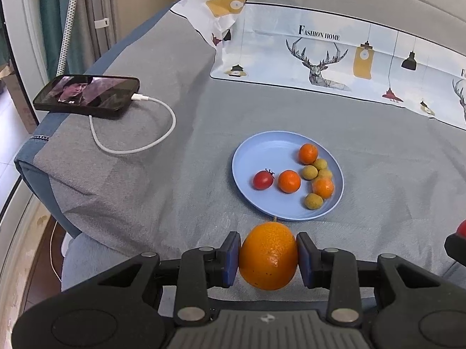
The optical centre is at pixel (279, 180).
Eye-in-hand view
With the camera at the origin and axes x forward, y left, z up, what are the coordinates of the black smartphone in m? -> (0.264, 0.251, 0.105)
